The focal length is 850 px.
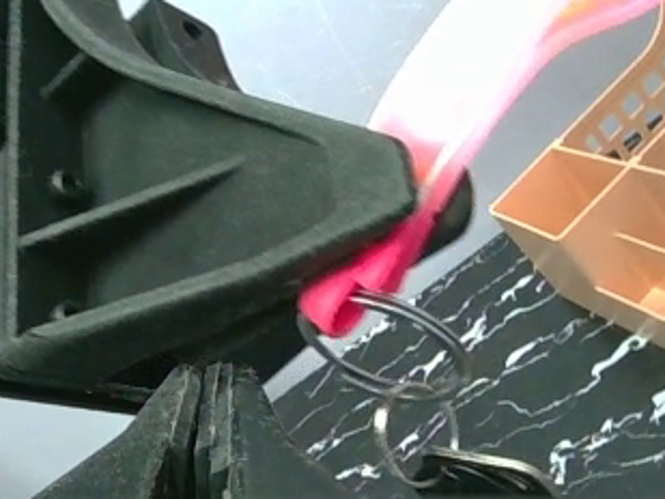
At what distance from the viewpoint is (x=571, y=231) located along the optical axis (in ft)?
1.700

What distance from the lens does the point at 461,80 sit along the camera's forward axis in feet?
0.424

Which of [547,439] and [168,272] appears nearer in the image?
[168,272]

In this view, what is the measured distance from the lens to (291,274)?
132 millimetres

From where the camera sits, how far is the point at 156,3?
8.18 inches

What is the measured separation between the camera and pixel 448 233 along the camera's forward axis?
0.431 feet

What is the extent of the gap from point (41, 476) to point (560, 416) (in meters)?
0.567

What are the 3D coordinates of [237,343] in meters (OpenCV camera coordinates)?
(-0.017, 0.017, 0.153)

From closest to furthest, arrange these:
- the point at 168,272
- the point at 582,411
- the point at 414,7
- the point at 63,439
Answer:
the point at 168,272
the point at 582,411
the point at 414,7
the point at 63,439

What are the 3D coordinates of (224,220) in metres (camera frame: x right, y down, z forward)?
(-0.018, -0.005, 0.144)

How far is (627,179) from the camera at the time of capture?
51.7 cm

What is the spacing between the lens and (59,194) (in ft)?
0.543

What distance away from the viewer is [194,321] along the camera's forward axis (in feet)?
0.463

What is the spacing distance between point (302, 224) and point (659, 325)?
1.379 ft

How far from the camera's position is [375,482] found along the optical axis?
0.613m

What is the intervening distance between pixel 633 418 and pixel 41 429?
0.583 m

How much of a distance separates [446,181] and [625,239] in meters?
0.424

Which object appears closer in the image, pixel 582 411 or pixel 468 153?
pixel 468 153

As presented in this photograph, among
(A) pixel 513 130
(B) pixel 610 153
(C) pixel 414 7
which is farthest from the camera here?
(A) pixel 513 130

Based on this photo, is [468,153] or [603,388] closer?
[468,153]

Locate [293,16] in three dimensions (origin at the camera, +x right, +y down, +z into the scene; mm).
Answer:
(-31, -181, 666)

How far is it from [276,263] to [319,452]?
578 mm

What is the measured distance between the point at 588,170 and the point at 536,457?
7.28 inches
